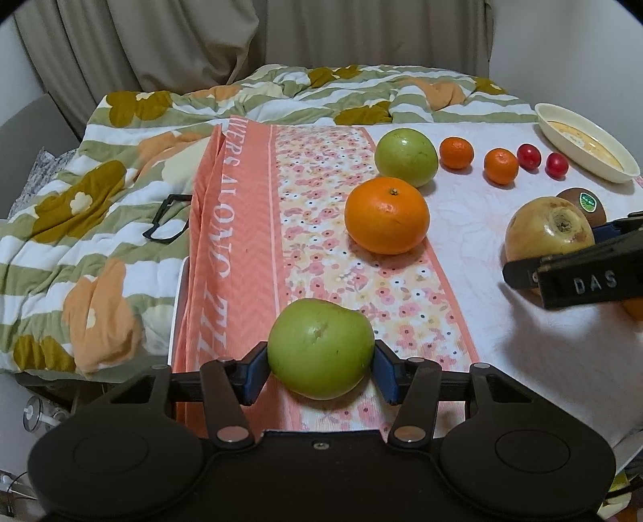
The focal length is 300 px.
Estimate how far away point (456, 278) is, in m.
0.193
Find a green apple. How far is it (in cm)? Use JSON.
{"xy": [320, 343], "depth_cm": 12.1}
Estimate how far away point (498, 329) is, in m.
0.167
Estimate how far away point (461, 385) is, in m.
0.096
